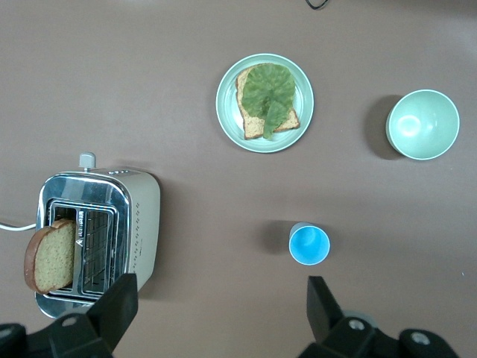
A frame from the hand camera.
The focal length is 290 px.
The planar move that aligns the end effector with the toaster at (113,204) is 192 millimetres left and 1 millimetre up.
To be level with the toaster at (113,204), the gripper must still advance 294 millimetres.
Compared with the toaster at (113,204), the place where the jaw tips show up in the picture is lower.
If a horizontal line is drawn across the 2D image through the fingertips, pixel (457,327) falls below it.
